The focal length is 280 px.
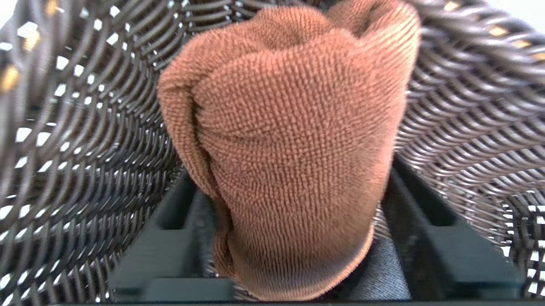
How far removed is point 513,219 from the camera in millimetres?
220

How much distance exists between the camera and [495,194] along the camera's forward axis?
0.21 meters

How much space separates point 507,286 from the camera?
0.07m

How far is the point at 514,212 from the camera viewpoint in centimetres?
21.9

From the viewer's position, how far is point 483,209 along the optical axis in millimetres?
218

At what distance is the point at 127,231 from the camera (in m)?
0.17

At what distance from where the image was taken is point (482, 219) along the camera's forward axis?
21.7 cm
